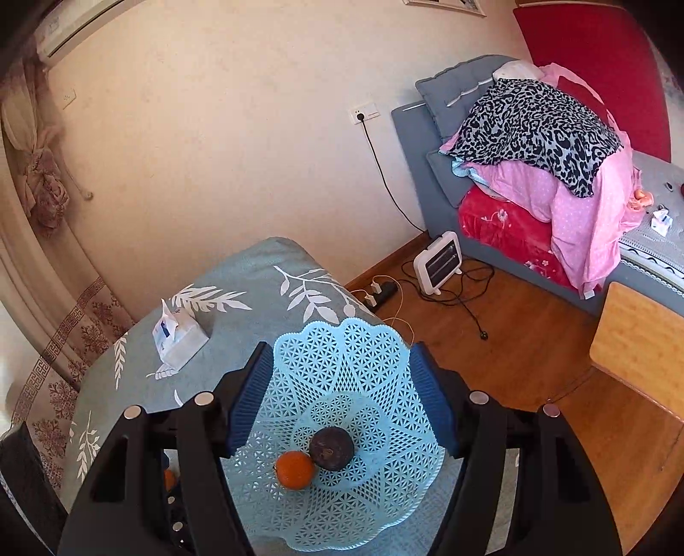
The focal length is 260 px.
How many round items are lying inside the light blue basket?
There are two round items inside the basket.
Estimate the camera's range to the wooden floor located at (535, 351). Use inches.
32.3
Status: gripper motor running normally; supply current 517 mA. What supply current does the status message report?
517 mA
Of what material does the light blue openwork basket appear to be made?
Plastic
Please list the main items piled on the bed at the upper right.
Cushions, leopard-print fabric, pink fabric and red fabric
